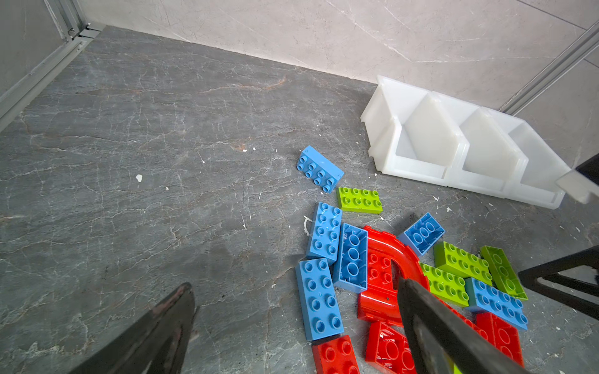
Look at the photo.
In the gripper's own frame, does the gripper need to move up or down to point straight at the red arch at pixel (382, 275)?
down

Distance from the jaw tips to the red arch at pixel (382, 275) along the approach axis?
approx. 10.3 cm

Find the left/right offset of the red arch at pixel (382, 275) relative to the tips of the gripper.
9.6 cm right

